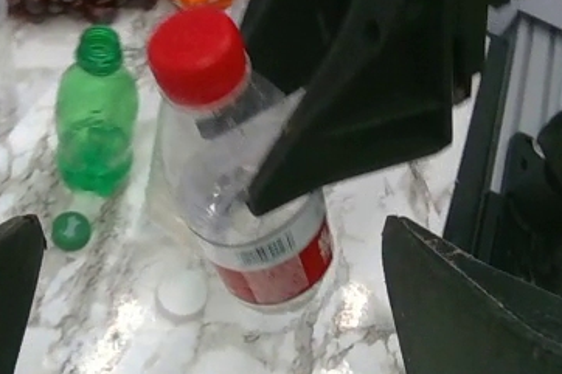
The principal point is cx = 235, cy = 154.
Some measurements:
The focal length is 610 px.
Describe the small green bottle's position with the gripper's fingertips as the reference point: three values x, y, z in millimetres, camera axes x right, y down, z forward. [-85, -60, 257]
